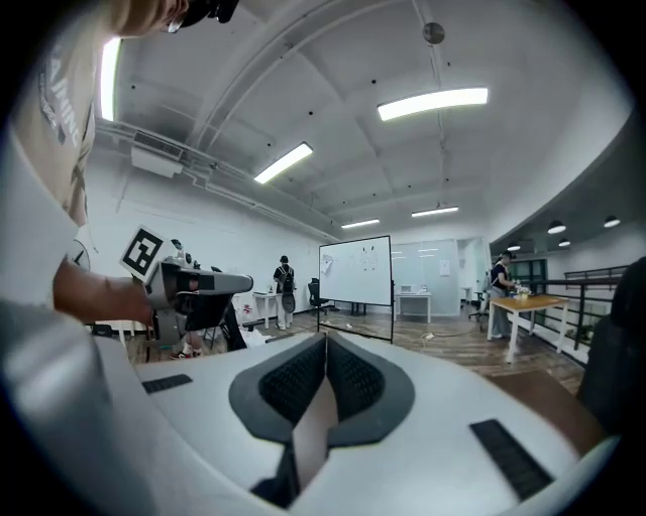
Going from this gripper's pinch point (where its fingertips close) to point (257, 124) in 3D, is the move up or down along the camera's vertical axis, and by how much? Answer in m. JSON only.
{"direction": "up", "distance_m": 2.335}

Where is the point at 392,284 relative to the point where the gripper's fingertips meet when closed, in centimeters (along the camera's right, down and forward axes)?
(80.6, 26.1, 166.9)

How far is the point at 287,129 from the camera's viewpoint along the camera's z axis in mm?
2135

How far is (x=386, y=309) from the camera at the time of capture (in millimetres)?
4569

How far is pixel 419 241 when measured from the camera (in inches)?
170.73

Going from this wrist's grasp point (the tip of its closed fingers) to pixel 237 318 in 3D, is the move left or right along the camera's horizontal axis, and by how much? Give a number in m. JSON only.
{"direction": "left", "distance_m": 1.670}

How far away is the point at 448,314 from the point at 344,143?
509.9cm

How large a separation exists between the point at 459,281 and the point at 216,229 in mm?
6319

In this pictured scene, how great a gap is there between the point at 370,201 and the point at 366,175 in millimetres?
1083

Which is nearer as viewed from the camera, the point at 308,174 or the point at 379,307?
the point at 308,174

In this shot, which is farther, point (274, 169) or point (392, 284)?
point (274, 169)

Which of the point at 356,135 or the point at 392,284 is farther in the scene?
the point at 356,135

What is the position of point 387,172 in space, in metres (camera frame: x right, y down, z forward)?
(1.466, -2.117, 3.296)

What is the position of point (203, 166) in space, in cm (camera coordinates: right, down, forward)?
(-221.8, -166.3, 203.6)

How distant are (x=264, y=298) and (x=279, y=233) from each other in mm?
1852

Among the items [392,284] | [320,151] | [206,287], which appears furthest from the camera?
[320,151]

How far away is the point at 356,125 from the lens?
2.077 m

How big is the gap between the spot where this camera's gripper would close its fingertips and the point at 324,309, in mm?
5224

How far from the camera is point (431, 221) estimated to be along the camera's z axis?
4.169 metres

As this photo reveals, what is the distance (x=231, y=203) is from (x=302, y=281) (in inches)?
118.87

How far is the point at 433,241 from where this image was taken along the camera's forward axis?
4089mm

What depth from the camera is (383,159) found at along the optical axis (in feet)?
9.383

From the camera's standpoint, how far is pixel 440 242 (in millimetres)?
3968

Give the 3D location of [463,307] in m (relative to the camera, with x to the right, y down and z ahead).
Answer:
(4.235, 1.513, 3.662)

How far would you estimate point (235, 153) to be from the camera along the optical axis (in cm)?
249.7

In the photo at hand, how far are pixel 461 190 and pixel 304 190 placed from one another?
4.443m

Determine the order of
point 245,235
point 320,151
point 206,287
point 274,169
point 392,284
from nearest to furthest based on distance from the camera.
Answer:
point 206,287 < point 392,284 < point 274,169 < point 320,151 < point 245,235
